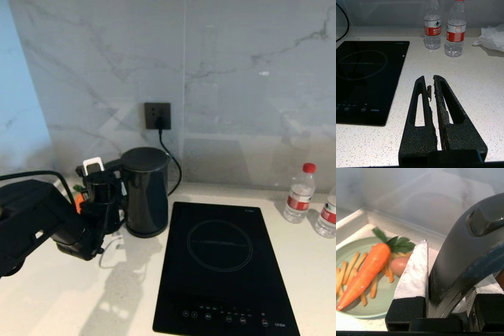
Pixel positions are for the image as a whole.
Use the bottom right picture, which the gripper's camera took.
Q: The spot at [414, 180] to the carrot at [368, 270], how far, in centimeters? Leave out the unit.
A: 21.0
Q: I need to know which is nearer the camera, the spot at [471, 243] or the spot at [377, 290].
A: spot at [471, 243]
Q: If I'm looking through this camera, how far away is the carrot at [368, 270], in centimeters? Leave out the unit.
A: 29.7
